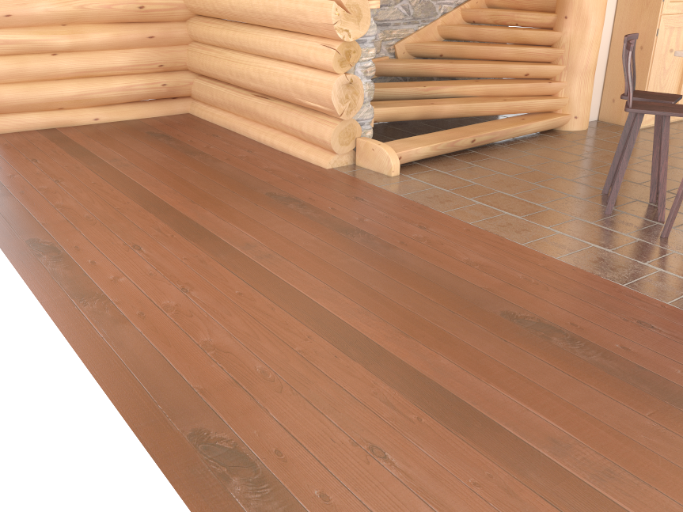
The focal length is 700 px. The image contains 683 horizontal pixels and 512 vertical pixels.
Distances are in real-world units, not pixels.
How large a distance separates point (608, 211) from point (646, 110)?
84cm

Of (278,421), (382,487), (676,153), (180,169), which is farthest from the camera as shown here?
(676,153)

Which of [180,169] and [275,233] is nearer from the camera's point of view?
[275,233]

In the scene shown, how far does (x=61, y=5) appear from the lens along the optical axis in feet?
25.0

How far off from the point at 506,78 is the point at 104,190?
490cm

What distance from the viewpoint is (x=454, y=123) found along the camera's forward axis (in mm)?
8645

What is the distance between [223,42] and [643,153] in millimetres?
4761

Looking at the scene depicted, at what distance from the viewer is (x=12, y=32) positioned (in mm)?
7495

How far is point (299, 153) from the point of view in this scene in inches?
277

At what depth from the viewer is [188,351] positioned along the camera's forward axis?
359cm

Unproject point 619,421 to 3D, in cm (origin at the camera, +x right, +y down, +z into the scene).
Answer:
(123, 73, 311)

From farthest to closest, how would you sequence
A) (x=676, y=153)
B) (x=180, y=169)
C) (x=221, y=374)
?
(x=676, y=153)
(x=180, y=169)
(x=221, y=374)

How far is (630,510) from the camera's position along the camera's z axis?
8.55 feet

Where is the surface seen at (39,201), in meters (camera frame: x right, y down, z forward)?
(-2.45, -0.44, 5.71)

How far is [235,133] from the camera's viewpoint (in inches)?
314

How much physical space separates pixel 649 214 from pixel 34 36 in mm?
6464

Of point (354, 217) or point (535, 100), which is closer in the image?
point (354, 217)

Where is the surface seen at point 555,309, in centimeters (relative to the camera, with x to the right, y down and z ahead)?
(125, 31, 410)

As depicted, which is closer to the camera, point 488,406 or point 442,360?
point 488,406

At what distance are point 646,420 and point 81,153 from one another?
19.3 feet

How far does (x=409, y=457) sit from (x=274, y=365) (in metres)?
0.92

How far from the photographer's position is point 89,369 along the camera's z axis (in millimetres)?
3429

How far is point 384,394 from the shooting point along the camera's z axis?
3271mm
